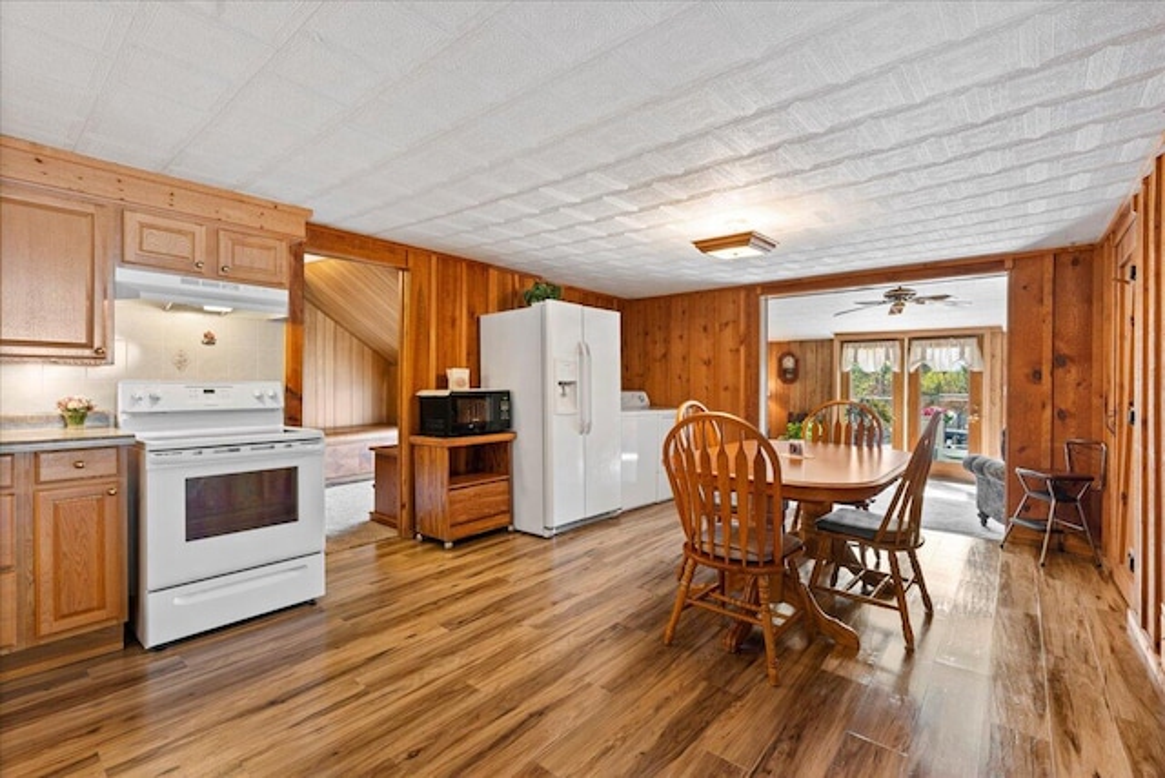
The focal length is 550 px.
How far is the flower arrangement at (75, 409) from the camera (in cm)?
264.8
